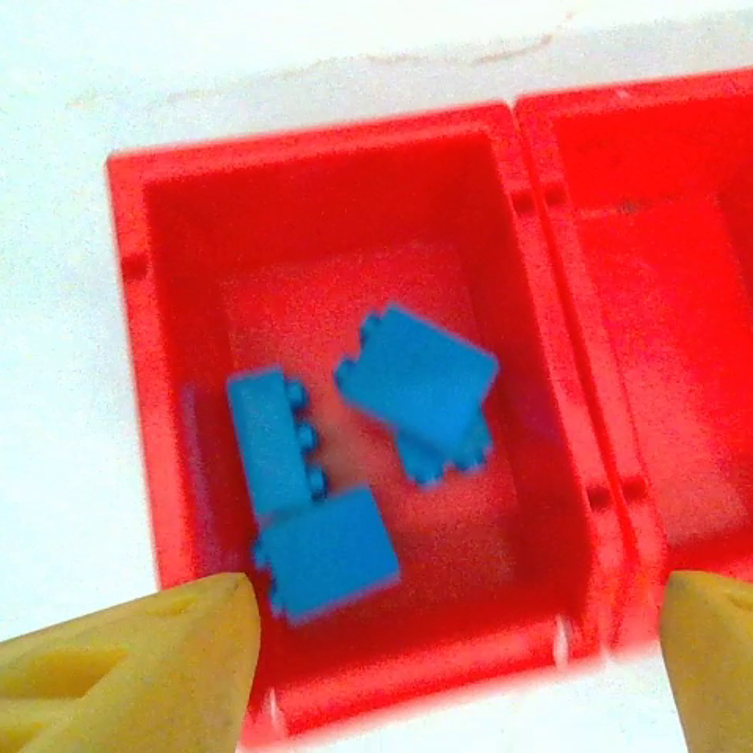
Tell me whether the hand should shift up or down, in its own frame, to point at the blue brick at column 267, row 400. down
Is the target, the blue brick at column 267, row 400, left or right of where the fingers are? left
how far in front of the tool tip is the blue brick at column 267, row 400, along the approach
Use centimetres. 11.3
